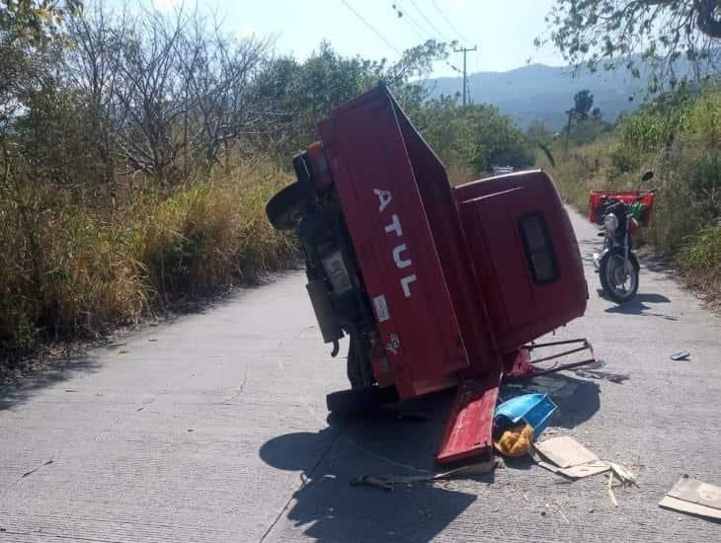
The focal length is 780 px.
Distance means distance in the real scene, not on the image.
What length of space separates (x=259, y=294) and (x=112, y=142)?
11.6 feet

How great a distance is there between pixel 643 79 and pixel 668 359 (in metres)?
12.4

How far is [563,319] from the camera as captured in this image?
5.94 metres

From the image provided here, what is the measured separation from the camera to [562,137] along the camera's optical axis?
240 feet

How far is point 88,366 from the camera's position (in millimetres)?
7652

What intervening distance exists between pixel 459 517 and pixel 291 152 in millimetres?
15509

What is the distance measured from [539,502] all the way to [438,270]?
1508 millimetres

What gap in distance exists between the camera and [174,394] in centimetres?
666

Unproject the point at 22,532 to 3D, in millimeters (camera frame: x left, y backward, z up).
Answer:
(1811, -4188, -1398)

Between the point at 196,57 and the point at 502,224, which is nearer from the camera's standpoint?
the point at 502,224

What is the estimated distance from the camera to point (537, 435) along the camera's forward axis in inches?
209

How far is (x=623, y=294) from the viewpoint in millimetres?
10312

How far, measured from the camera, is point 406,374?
16.4ft

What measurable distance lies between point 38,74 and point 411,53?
22252 mm

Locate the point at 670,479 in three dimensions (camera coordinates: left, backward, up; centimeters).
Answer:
(-183, -462, -123)

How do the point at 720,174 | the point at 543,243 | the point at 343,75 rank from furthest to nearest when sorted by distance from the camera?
the point at 343,75 > the point at 720,174 > the point at 543,243

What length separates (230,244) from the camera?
1223 centimetres

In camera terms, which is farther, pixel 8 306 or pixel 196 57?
pixel 196 57

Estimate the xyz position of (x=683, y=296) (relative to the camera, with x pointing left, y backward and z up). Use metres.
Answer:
(-4.48, -10.84, -0.35)

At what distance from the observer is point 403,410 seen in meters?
6.00

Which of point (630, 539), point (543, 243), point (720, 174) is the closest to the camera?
point (630, 539)

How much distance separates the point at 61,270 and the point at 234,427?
377 centimetres
